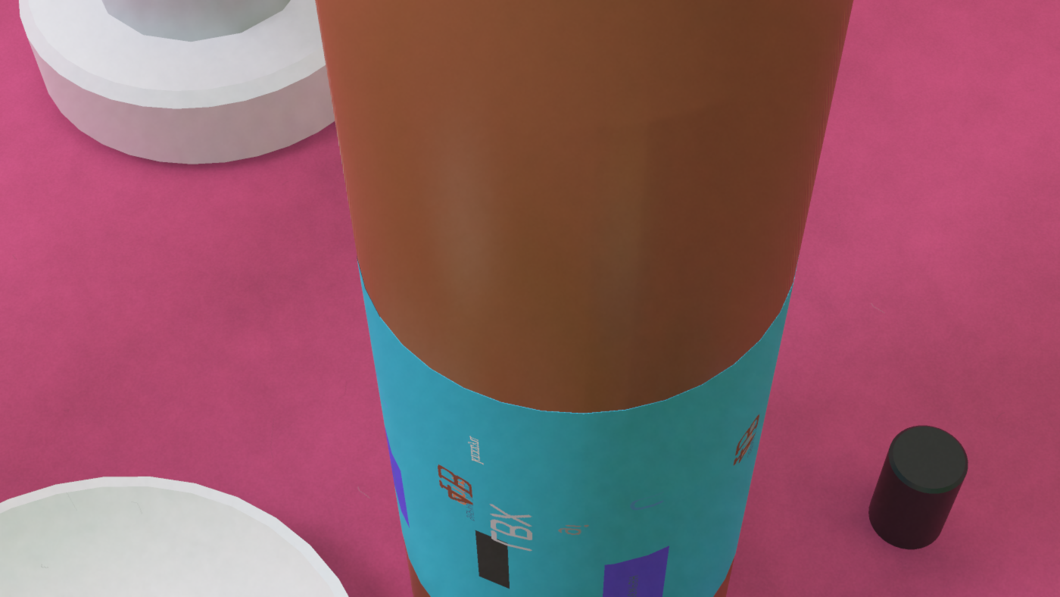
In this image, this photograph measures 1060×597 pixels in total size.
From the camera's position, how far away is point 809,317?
48.3 cm

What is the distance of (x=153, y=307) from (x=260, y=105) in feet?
0.243

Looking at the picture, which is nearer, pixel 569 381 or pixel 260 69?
pixel 569 381

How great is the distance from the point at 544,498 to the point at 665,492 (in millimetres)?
25

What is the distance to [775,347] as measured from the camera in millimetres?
308

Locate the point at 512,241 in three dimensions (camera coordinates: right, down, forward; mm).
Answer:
(-3, -9, 243)

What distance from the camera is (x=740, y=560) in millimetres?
435

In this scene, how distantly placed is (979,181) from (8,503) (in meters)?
0.321

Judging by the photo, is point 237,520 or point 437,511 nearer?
point 437,511

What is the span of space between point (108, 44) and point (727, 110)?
334 millimetres

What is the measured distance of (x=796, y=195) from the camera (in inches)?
10.29

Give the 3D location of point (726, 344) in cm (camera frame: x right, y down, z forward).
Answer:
(3.6, 0.8, 27.9)

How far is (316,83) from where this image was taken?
510 mm

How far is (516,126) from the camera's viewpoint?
8.72 inches

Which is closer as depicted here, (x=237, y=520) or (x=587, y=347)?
(x=587, y=347)

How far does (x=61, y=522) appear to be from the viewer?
41.7 centimetres

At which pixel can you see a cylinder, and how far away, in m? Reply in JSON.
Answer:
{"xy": [918, 486], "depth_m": 0.409}

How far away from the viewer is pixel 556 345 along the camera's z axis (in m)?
0.265
